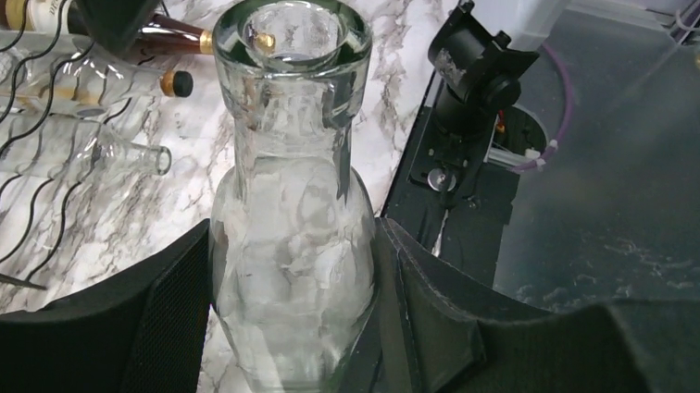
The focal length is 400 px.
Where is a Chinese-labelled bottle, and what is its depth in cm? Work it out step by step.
Pixel: (95, 81)
Opposite edges: (67, 114), (78, 35)
Apparent span = √((78 - 67)² + (114 - 35)²) = 80 px
Physical span ≈ 9.6 cm
Depth = focal length × physical span / apparent span = 400 × 9.6 / 80 = 48.0 cm
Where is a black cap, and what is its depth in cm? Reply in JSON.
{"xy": [183, 79], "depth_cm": 43.0}
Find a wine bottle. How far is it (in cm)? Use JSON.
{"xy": [167, 37], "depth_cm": 48.3}
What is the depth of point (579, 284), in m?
0.387
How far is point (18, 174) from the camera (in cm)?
45.2
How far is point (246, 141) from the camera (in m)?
0.096
